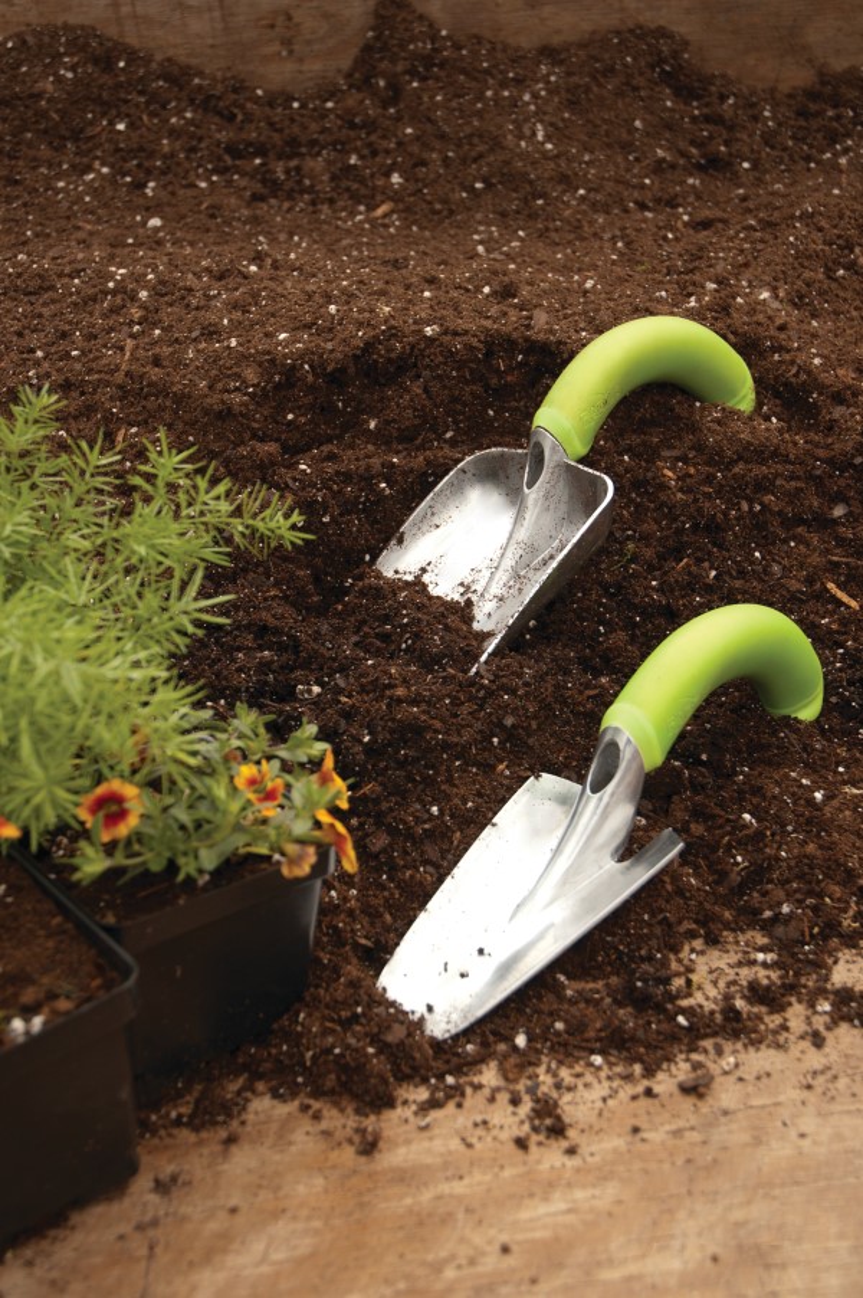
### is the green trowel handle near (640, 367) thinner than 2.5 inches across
yes

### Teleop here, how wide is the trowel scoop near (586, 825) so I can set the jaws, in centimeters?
The trowel scoop near (586, 825): about 7.1 centimeters.

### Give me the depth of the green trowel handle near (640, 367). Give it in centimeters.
Roughly 100.2 centimeters.

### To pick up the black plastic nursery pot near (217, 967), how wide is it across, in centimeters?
Maybe 11.7 centimeters.

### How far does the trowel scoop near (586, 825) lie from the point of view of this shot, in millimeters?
Close to 850 millimeters.

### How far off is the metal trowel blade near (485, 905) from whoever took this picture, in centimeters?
Around 84.1 centimeters.

